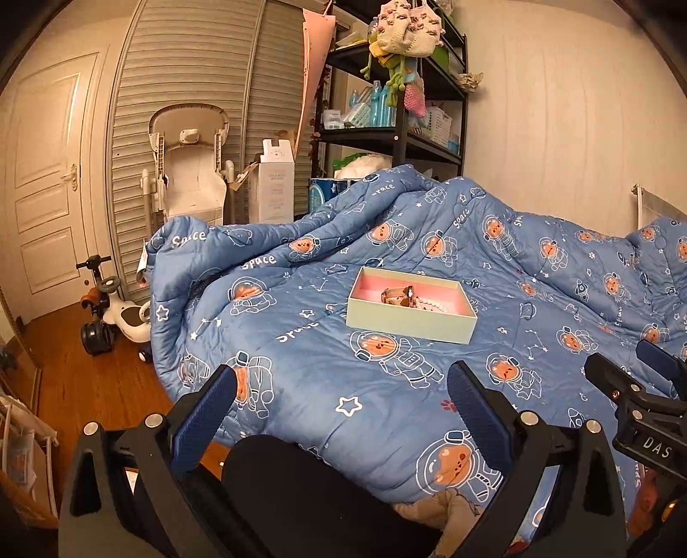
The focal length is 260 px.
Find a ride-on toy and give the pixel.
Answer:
(112, 313)

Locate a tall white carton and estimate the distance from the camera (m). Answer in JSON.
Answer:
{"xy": [277, 185], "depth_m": 0.782}

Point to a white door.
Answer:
(43,180)

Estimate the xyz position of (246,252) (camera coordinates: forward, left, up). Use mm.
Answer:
(510, 197, 76)

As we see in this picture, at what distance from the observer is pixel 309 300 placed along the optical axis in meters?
0.464

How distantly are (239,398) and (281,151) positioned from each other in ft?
2.439

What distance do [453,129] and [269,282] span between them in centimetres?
157.4

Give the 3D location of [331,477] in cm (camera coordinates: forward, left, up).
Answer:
(20.9, 1.1, -18.4)

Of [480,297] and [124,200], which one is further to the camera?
[124,200]

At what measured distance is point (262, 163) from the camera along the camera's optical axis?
0.725m

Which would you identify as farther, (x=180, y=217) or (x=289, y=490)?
(x=180, y=217)

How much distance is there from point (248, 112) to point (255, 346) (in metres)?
1.713

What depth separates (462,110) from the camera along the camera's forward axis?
126.0 cm

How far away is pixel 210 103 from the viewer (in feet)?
3.807

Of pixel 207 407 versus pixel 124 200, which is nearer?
pixel 207 407

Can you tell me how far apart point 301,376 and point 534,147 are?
1670 millimetres

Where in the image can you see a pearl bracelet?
[430,304]

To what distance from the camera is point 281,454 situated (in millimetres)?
238

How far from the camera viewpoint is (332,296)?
1.601ft

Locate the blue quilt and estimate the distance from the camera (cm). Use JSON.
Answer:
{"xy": [387, 386], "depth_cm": 28.4}

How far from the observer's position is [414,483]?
18.2 centimetres

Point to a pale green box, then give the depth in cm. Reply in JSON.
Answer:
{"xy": [410, 320], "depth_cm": 38.3}

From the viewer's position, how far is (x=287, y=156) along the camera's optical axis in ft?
2.508
